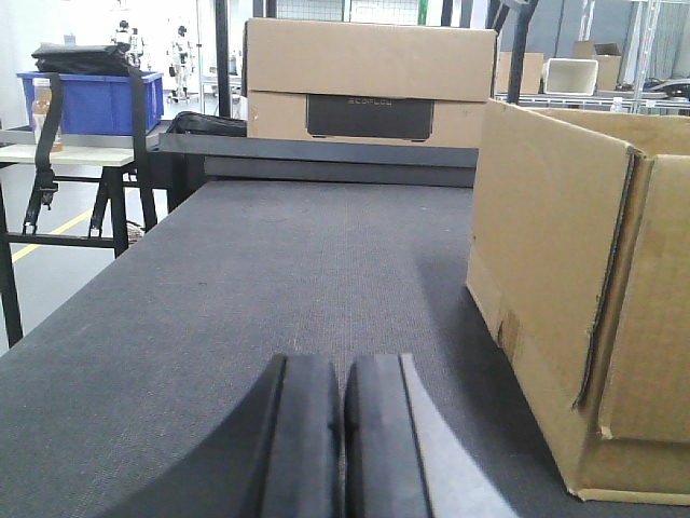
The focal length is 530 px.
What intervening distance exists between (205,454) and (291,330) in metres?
0.395

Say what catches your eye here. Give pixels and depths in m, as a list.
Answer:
- blue bin (98, 103): 1.387 m
- belt (270, 270): 0.598 m
- carton (583, 303): 0.282 m

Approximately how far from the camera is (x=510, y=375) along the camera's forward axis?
0.411 meters

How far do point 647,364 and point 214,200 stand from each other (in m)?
0.713

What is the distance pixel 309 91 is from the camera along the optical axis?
97.0 centimetres

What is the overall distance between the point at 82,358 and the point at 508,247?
341mm

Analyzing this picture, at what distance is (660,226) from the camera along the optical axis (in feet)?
0.785

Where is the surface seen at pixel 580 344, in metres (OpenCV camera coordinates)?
(0.131, 0.058, 0.284)

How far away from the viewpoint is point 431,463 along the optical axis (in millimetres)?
73

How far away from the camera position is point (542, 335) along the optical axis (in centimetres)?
33.9

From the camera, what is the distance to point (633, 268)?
9.75 inches

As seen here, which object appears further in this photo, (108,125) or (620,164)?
(108,125)

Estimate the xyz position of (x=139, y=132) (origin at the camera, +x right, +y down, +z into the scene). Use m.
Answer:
(-0.499, -0.267, 1.389)

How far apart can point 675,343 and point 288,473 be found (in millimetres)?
252

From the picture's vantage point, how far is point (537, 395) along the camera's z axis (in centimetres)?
35.3

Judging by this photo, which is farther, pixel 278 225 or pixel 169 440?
pixel 278 225

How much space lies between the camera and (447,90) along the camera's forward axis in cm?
96.9

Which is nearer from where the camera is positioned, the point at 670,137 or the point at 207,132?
the point at 670,137
